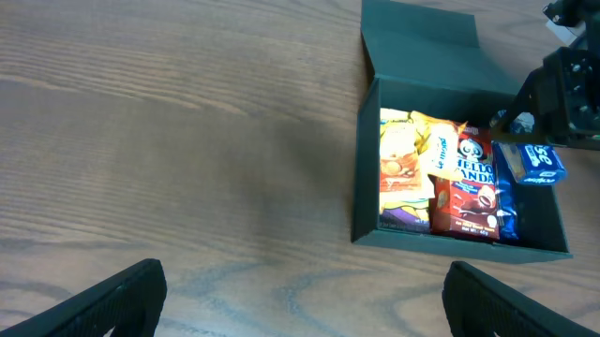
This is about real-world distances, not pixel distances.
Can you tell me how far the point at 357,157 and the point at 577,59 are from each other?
0.223 meters

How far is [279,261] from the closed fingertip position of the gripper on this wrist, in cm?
25.3

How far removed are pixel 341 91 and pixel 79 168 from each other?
1.138 feet

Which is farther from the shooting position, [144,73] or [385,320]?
[144,73]

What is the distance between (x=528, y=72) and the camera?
49.0cm

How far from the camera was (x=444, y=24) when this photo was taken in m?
0.510

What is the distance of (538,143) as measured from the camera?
0.240 m

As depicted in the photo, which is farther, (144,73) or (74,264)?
(144,73)

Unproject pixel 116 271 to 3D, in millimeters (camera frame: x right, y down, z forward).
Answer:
(-195, 107, 317)

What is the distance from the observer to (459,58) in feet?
1.438

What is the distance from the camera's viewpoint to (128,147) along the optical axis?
37.1 cm

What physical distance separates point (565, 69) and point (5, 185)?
1.794 feet

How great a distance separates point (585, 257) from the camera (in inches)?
14.80

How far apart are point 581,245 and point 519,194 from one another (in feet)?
0.374

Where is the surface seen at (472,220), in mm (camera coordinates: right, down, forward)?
(183, 55, 326)

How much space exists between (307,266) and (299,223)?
4.9 centimetres

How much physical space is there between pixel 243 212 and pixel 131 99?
21.4 centimetres

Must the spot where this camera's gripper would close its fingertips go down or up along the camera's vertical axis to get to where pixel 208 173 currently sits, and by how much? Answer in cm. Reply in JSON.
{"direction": "up", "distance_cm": 2.8}

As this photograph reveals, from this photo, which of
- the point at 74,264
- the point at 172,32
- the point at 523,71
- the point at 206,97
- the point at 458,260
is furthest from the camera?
the point at 523,71

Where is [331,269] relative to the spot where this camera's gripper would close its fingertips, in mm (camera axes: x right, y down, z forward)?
(33, 78, 244)

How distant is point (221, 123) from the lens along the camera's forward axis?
15.59 inches

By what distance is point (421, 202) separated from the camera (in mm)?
343

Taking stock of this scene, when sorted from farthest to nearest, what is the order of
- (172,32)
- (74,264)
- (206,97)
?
1. (172,32)
2. (206,97)
3. (74,264)

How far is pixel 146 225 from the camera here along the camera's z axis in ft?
1.108

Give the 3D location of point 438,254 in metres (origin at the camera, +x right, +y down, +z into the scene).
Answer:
(0.158, 0.099, 0.352)

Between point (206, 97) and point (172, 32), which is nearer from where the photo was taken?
point (206, 97)

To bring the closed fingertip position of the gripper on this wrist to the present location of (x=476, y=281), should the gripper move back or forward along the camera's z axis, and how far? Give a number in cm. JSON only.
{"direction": "back", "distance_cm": 1.7}
